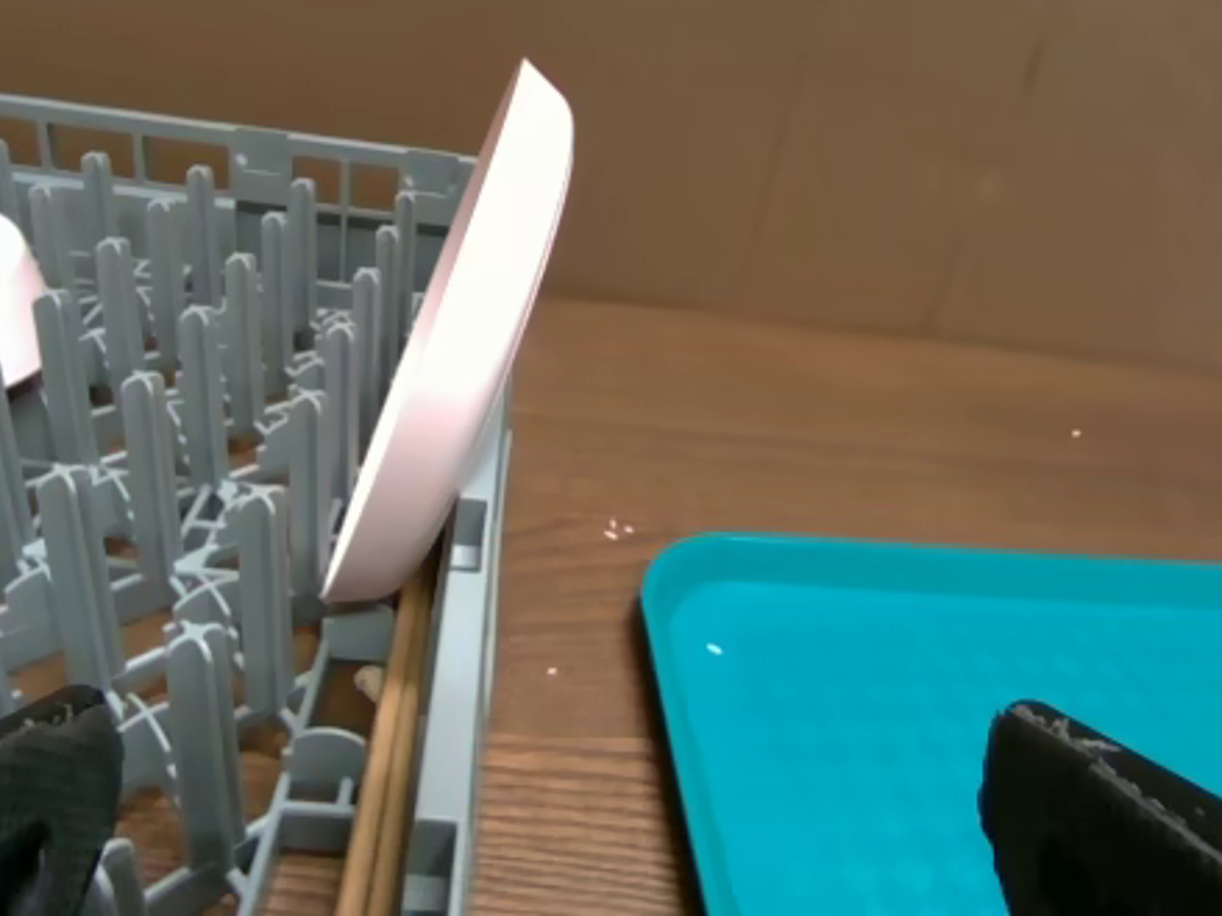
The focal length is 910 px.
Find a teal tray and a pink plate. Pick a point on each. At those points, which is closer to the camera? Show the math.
Teal tray: at (847, 652), depth ~ 35.0 cm
Pink plate: at (463, 341), depth ~ 22.7 cm
Comparison: 22.7 < 35.0
Closer: pink plate
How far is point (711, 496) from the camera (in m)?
0.437
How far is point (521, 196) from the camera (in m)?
0.233
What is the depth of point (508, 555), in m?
0.379
